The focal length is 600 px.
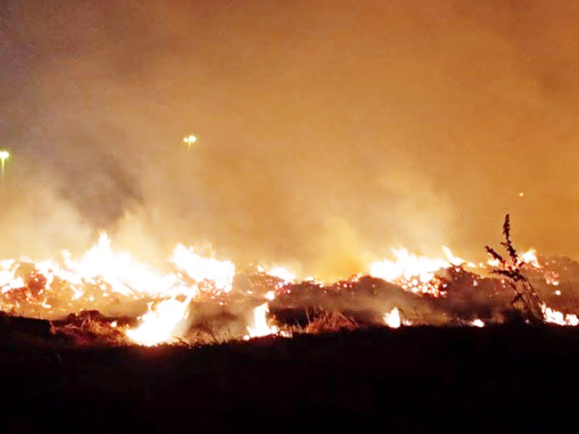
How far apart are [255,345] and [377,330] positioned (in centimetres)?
157

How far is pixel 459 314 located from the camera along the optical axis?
652 inches

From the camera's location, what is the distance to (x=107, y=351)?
7.12 meters

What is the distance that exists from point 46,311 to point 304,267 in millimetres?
22230

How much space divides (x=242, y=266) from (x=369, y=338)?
37116 millimetres

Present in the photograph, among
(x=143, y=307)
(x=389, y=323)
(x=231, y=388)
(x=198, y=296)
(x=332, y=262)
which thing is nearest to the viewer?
(x=231, y=388)

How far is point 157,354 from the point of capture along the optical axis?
258 inches

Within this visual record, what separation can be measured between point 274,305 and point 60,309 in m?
10.0

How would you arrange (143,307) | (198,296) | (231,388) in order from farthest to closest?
(198,296)
(143,307)
(231,388)

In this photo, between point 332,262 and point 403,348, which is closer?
point 403,348

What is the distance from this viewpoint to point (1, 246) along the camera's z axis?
125 ft

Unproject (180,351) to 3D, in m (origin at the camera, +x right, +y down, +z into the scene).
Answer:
(-1.20, 1.48, 6.65)

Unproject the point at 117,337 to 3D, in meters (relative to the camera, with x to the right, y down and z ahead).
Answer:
(-2.85, 2.00, 10.03)

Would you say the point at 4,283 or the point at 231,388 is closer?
the point at 231,388

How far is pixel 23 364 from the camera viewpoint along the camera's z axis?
6.17 meters

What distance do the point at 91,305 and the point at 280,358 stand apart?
2522cm

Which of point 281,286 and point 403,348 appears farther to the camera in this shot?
point 281,286

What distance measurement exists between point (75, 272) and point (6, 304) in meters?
5.31

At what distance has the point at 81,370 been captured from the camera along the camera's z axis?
5.85 metres

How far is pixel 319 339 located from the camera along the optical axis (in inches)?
270

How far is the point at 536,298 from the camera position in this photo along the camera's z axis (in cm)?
751

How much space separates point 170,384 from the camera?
5149 mm

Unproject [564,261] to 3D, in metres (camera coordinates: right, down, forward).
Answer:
(17.45, 2.84, 37.96)
